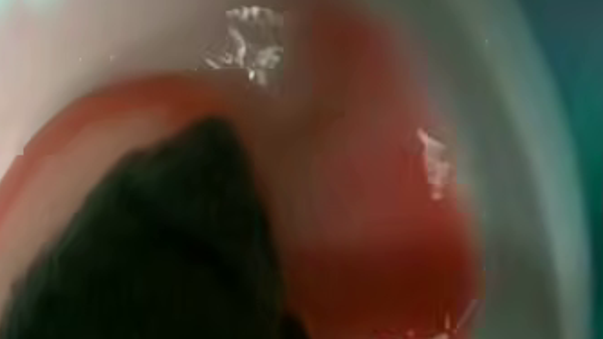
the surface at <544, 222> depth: 10.2 centimetres.
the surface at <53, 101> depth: 10.0 centimetres.
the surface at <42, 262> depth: 10.8 centimetres.
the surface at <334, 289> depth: 10.4 centimetres.
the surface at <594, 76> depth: 9.2 centimetres.
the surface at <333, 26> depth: 9.6 centimetres.
